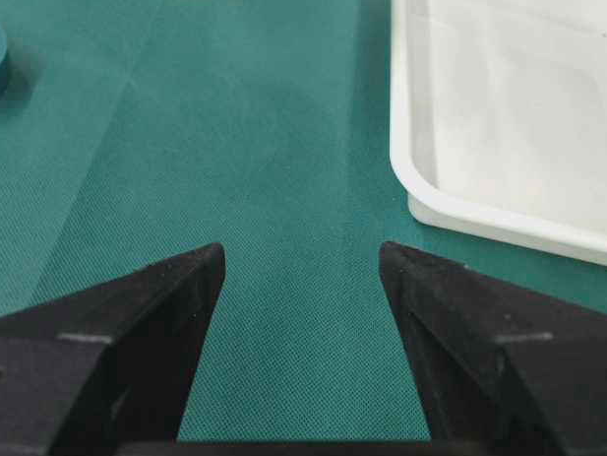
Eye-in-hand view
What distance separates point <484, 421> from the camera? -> 10.0 cm
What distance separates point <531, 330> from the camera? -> 9.4 cm
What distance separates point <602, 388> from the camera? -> 7.9 cm
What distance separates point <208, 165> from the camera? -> 32.7 cm
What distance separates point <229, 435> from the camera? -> 24.5 cm
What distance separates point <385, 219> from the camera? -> 33.4 cm
